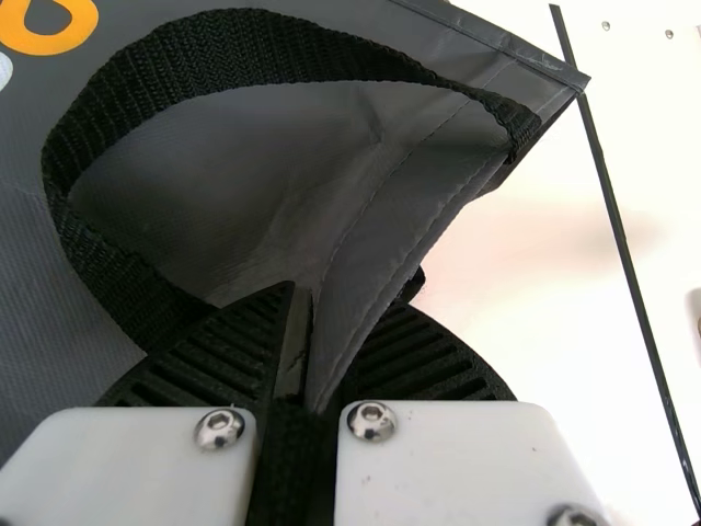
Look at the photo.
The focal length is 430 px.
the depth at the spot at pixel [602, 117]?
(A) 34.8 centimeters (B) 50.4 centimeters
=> (B)
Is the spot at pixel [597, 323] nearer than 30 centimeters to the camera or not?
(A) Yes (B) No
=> (B)
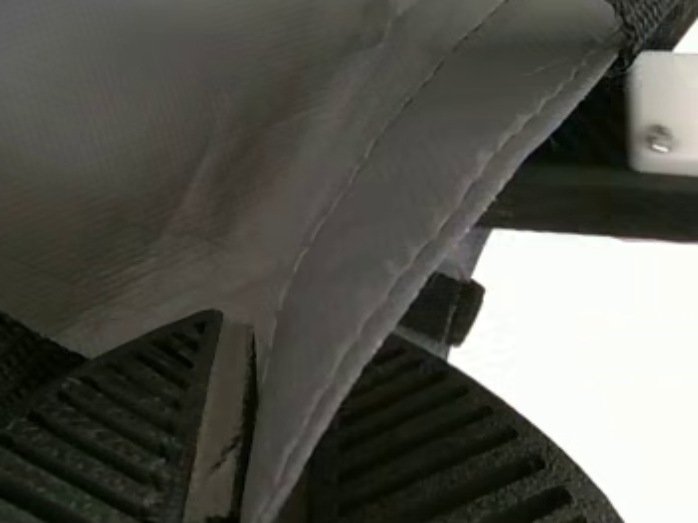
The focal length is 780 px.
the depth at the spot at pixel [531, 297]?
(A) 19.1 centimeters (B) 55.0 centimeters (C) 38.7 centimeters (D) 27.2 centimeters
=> (C)
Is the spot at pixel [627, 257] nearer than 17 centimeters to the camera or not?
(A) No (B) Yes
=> (A)
